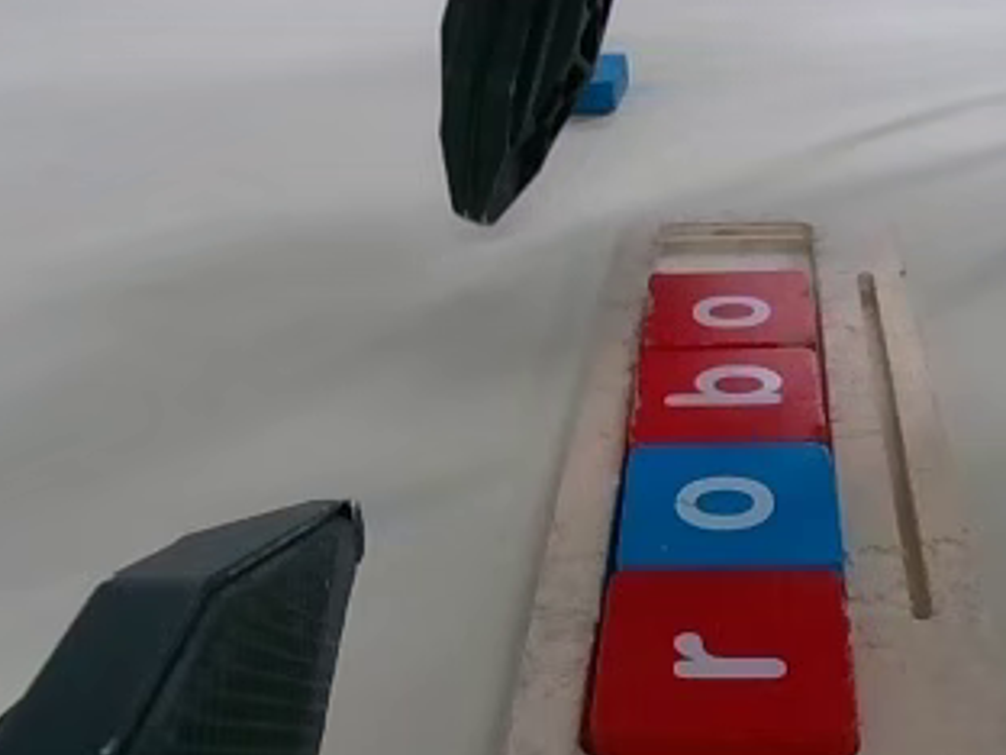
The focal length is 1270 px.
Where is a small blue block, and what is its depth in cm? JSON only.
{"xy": [704, 508], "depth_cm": 19.5}
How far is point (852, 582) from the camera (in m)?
0.19
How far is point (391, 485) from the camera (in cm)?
21.9
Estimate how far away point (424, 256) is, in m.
0.29
